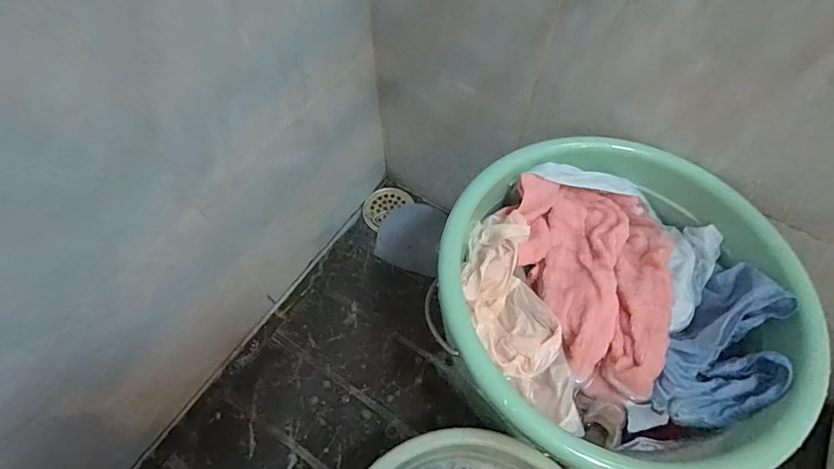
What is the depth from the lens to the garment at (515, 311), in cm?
38.9
